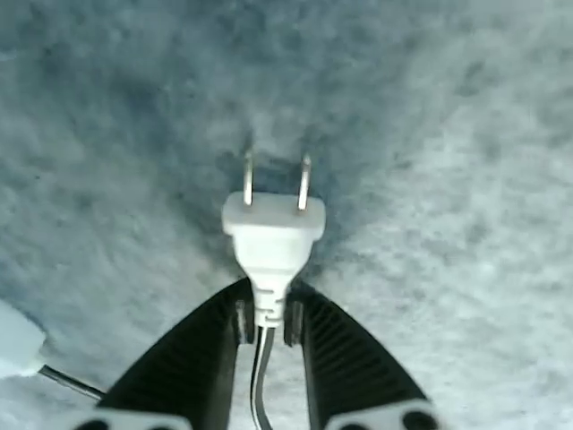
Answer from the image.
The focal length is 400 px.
Less than 5 centimetres between the lens and the plug at (x=274, y=227)?
[a] No
[b] Yes
a
Work out how far point (x=49, y=129) is from the camera's viewpoint.
[a] 18.1 centimetres
[b] 3.1 centimetres
[c] 5.6 centimetres
[d] 10.0 centimetres
d
From this vantage point, how far off is point (x=124, y=171)?
[a] 22.7 centimetres
[b] 10.7 centimetres
b
Depth of point (x=116, y=375) from the viewer?
[a] 18.3 centimetres
[b] 51.8 centimetres
[c] 30.8 centimetres
a
How far away from the viewer does point (x=269, y=151) sit?
[a] 9.8 centimetres
[b] 20.2 centimetres
a
Compute the depth of point (x=218, y=331) in camera coordinates.
[a] 16.8 centimetres
[b] 6.1 centimetres
[c] 10.2 centimetres
[d] 3.7 centimetres
c
